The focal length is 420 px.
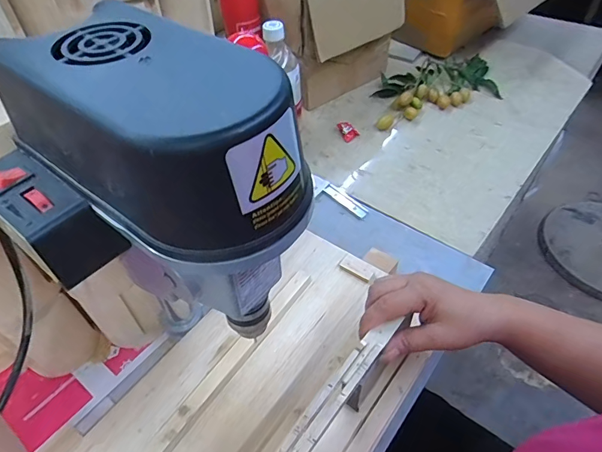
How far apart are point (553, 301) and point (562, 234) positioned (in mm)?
240

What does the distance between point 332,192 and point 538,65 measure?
1.853 ft

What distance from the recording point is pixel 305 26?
2.164 feet

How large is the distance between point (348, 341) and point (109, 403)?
25.9cm

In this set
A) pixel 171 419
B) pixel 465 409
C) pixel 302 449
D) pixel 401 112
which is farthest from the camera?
pixel 465 409

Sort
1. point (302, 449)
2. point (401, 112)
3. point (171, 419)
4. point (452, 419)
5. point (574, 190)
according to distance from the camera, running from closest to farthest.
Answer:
point (302, 449) < point (171, 419) < point (452, 419) < point (401, 112) < point (574, 190)

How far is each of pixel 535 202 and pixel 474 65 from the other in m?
1.060

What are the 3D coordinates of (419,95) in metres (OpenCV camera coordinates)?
(0.216, -0.240, 0.769)

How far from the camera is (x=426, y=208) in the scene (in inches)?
24.23

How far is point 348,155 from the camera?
0.693 m

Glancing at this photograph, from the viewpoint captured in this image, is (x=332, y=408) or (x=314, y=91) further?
(x=314, y=91)

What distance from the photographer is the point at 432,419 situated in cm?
59.1

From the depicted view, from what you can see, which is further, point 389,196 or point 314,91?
point 314,91

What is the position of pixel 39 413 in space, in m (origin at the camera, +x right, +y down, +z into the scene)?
(-0.266, 0.191, 0.422)

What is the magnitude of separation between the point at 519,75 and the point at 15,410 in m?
0.966

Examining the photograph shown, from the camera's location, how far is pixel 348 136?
71.3cm

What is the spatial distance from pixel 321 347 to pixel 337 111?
48.6 cm

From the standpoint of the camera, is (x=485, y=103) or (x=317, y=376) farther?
(x=485, y=103)

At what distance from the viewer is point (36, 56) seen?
7.71 inches

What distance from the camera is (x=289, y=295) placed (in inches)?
18.64

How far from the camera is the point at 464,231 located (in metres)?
0.583

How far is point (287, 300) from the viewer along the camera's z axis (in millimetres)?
470

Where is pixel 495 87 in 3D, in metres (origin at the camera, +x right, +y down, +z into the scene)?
(0.377, -0.267, 0.813)
